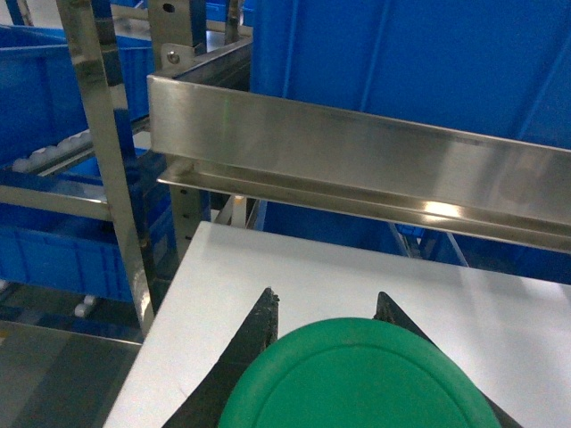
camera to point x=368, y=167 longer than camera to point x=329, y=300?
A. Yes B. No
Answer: B.
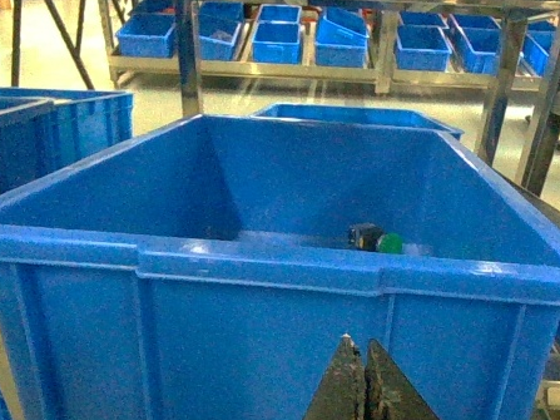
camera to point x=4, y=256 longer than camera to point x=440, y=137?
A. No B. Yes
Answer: A.
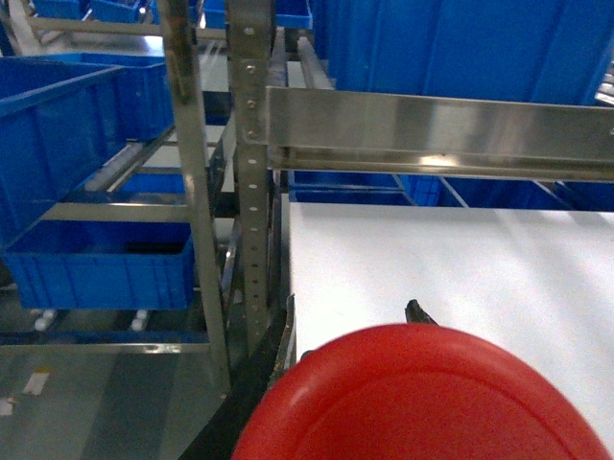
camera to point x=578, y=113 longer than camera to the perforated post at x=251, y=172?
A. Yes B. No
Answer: B.
